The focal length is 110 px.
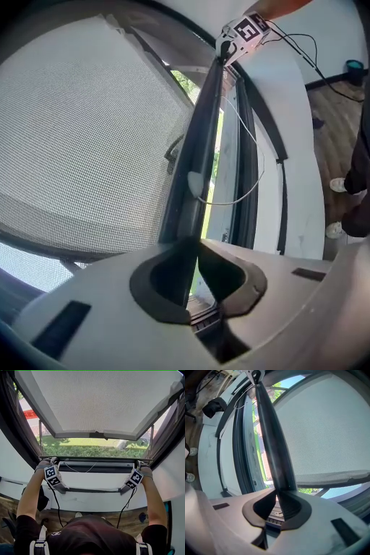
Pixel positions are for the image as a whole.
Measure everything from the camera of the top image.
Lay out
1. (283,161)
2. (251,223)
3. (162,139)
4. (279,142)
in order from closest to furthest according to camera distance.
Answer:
1. (251,223)
2. (162,139)
3. (279,142)
4. (283,161)

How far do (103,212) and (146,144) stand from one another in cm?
27.6

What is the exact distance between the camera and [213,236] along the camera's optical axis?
0.811 feet

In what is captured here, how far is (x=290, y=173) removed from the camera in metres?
0.709

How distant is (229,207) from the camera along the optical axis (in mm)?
218

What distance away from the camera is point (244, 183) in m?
0.212

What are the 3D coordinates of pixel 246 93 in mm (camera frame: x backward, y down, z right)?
(-308, -359, 227)

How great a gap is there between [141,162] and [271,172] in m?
0.865

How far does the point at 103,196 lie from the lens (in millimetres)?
283

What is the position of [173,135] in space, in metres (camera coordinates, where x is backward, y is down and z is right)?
(-0.507, -0.241, -0.058)

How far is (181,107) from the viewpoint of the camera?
1.772ft

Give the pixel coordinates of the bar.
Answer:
[201, 144]

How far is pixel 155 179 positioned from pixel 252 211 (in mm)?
357

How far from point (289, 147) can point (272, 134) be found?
0.234 m

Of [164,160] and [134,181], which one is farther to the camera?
[164,160]

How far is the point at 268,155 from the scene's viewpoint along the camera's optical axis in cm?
68.2

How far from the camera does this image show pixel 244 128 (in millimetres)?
251

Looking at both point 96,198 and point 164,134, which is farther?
point 164,134
